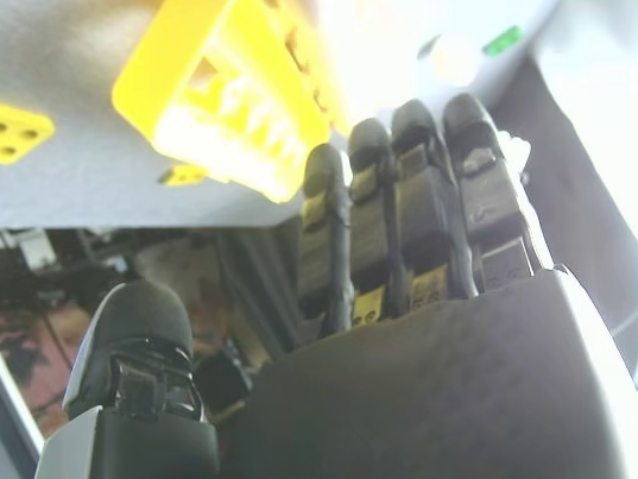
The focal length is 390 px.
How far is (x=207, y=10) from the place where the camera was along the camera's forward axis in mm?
186

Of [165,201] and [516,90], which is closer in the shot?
[165,201]

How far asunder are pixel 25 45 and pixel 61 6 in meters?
0.027

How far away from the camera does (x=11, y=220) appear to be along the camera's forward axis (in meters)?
0.312

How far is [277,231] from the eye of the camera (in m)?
0.731

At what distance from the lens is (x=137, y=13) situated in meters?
0.214

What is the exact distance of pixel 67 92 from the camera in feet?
0.774

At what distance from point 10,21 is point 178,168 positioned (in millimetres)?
190

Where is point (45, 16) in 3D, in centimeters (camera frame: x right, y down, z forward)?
(-12.2, -10.0, 19.1)

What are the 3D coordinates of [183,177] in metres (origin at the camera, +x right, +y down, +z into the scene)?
(-0.127, -0.058, 0.392)

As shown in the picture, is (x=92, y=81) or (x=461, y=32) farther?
(x=461, y=32)

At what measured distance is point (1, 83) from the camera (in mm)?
211

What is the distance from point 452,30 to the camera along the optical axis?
1.257 ft

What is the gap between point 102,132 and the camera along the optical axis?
11.03 inches

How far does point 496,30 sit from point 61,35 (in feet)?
1.376

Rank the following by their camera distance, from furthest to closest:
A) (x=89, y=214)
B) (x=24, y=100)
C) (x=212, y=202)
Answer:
1. (x=212, y=202)
2. (x=89, y=214)
3. (x=24, y=100)

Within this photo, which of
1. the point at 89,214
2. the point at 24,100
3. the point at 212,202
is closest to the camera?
the point at 24,100

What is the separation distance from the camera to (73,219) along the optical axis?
0.357 metres

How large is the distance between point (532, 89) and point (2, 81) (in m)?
0.600

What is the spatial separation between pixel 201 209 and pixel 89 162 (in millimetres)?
184

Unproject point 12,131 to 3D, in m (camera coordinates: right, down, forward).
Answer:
(-0.166, -0.058, 0.232)

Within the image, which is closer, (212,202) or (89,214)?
(89,214)

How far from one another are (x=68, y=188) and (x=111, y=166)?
3.4cm
